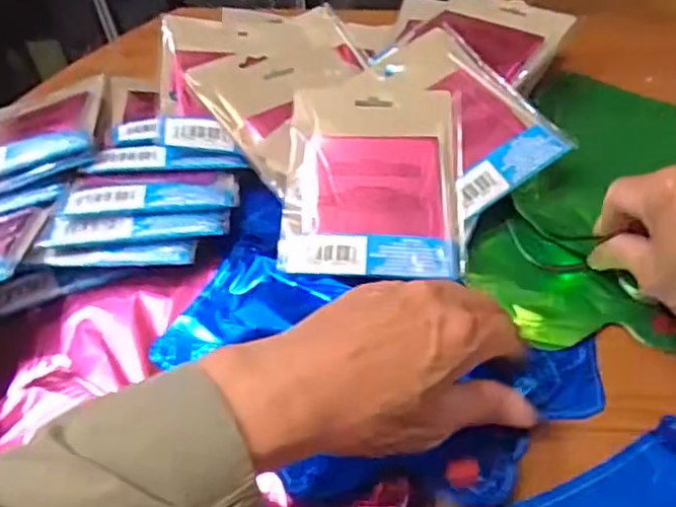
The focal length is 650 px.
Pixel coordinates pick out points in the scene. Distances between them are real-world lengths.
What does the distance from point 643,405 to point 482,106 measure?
9.35 inches

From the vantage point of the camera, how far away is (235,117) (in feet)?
1.650

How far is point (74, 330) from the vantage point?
42.8 centimetres

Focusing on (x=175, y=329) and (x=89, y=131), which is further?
(x=89, y=131)

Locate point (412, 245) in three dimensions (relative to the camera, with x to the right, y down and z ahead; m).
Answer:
(0.049, -0.005, 0.421)

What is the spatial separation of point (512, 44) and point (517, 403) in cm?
32.3

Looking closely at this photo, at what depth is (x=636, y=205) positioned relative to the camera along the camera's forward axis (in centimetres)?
34.3

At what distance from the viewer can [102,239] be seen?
44.3 cm

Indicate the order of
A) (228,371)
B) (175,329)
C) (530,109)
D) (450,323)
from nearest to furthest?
1. (228,371)
2. (450,323)
3. (175,329)
4. (530,109)

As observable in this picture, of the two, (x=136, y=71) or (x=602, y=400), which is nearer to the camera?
(x=602, y=400)

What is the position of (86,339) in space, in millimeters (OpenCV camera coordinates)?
(-158, 54, 421)

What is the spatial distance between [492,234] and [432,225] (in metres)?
0.050

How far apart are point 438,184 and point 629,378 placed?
17.3 centimetres

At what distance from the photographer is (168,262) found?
1.467 ft

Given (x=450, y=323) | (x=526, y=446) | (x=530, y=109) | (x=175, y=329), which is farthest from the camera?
(x=530, y=109)

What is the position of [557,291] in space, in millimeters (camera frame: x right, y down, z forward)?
(142, 25, 409)

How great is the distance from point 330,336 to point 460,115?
0.245 meters

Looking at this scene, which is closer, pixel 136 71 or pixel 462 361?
pixel 462 361

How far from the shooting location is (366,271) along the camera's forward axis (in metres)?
0.416

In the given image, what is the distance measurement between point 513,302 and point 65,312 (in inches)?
11.57

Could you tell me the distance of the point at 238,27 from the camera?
1.997 ft

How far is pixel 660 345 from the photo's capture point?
0.376m

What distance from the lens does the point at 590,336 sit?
0.387 m
